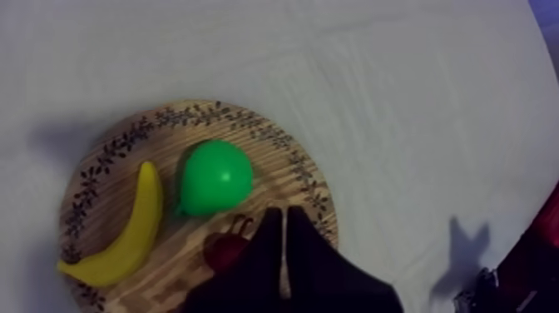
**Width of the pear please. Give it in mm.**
approx. 70 mm

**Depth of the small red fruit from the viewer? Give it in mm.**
approx. 319 mm

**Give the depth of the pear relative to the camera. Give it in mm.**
approx. 302 mm

